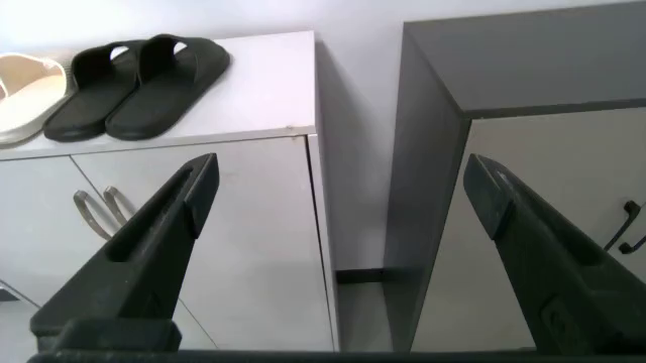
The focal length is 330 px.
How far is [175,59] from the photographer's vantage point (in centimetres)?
46.6

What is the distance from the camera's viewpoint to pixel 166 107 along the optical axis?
397 mm

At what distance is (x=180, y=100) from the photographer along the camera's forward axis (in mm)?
408

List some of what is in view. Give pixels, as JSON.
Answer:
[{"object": "handles", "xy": [87, 210]}, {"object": "black slippers", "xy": [136, 71]}]

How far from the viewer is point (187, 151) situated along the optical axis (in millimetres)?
389

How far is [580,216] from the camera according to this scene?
0.51m
